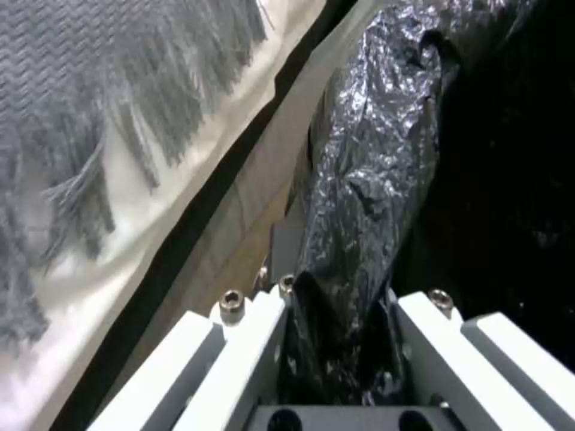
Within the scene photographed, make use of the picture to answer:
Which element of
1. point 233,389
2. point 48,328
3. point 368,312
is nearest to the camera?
point 233,389

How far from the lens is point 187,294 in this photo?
579mm

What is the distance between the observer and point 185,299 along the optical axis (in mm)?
579

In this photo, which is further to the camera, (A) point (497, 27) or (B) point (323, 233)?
(A) point (497, 27)

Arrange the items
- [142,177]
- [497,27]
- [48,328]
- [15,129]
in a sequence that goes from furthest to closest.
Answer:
[142,177] > [48,328] > [15,129] > [497,27]

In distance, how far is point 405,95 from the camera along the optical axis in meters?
0.107

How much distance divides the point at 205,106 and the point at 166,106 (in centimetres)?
5.6

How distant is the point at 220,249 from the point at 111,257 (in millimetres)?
373

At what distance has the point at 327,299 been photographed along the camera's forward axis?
9.2cm

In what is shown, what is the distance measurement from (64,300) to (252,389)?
23.8 centimetres

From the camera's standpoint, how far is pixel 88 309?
0.253 meters

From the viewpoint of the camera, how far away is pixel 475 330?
75 mm

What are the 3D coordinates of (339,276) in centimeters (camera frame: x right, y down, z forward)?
(1.7, 1.5, 9.3)

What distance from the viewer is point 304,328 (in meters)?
0.093

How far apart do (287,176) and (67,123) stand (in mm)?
588

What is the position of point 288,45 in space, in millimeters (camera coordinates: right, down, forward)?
(3, -246, 559)

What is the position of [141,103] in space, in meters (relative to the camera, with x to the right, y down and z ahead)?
(-0.135, -0.077, 0.267)

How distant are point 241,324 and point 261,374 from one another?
1.2 cm

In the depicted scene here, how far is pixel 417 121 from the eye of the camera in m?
0.103

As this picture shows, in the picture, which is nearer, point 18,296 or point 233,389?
point 233,389

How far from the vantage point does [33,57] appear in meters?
0.196

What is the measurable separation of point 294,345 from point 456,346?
4.5 cm

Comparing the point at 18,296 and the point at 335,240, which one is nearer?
the point at 335,240
